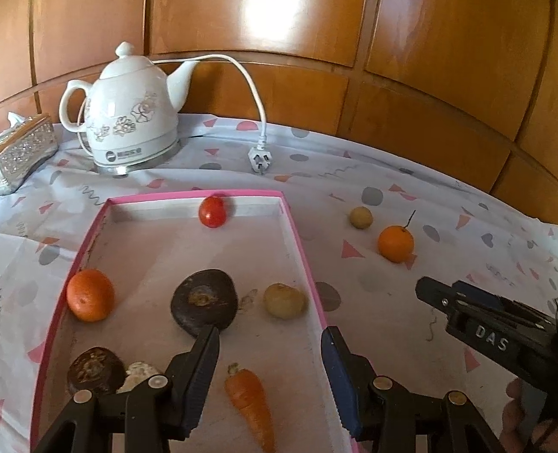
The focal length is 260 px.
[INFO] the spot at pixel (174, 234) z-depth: 9.4 inches.
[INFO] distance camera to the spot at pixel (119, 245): 8.6 inches.
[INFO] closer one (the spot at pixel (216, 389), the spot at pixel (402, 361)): The spot at pixel (216, 389).
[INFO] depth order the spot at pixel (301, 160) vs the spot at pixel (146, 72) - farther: The spot at pixel (301, 160).
